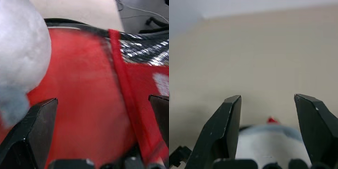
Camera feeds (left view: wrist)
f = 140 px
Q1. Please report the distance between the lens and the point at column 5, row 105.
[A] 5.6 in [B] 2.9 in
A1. [B] 2.9 in

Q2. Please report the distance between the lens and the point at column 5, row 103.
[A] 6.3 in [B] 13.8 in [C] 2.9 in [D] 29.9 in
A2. [C] 2.9 in

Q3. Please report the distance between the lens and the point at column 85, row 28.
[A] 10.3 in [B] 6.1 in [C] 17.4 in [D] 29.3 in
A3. [B] 6.1 in

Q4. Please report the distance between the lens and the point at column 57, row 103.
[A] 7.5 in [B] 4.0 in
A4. [B] 4.0 in

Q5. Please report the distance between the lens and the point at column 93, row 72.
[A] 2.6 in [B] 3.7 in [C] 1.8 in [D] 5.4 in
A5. [D] 5.4 in

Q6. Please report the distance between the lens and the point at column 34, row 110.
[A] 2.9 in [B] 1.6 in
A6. [A] 2.9 in

